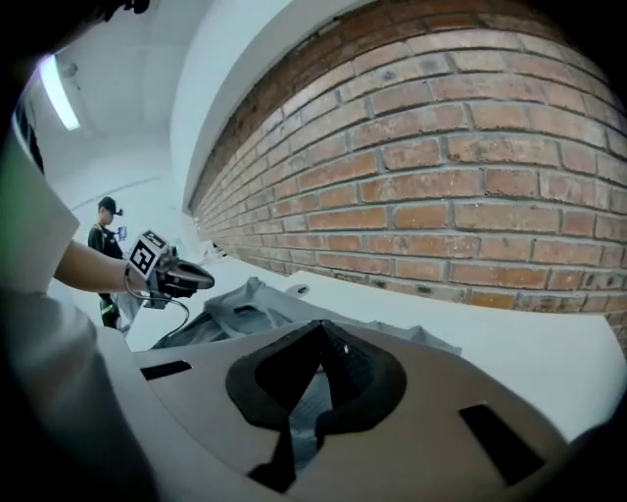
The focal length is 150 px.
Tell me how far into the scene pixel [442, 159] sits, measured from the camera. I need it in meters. 0.191 meters from the camera.
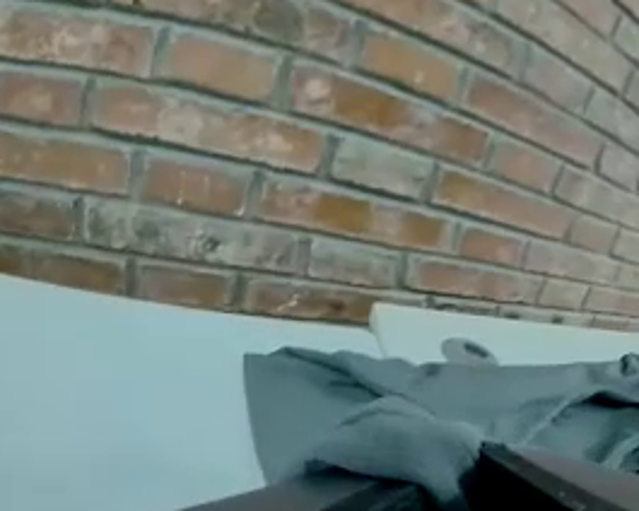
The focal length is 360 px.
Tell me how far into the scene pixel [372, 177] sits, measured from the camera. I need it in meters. 0.401 meters from the camera.
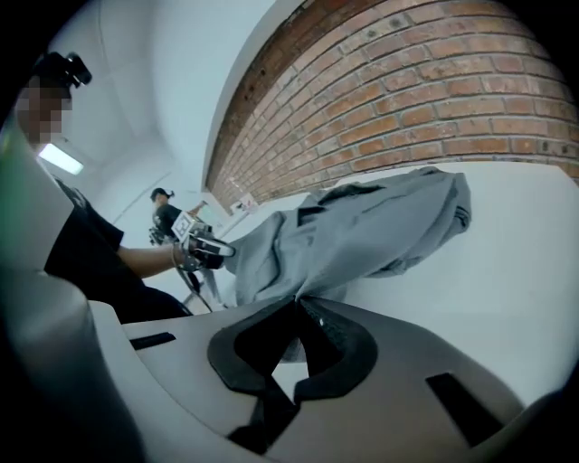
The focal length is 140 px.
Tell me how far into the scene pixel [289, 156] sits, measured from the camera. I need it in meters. 0.701 meters from the camera.
